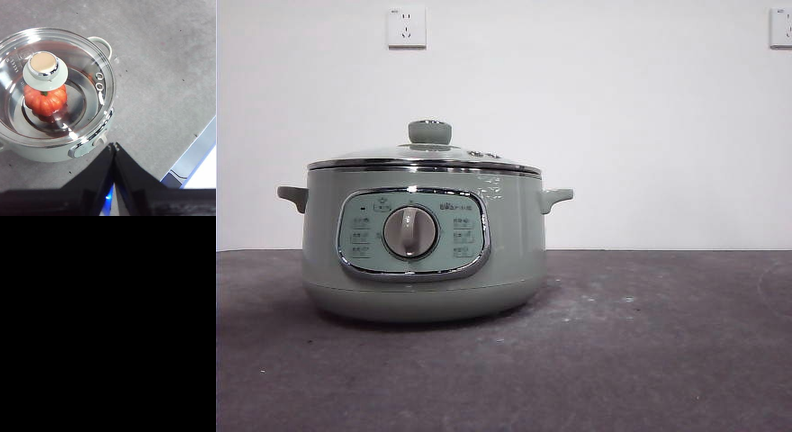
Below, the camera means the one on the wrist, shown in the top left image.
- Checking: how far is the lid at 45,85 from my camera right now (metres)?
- Around 0.336m.
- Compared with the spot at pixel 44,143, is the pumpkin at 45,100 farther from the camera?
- yes
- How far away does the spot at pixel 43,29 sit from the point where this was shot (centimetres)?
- 41.6cm, roughly.
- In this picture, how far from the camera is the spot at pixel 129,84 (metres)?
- Roughly 0.548m from the viewpoint.
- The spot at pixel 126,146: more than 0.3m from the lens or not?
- yes
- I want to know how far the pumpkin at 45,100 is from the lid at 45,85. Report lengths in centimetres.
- 6.0cm or so.
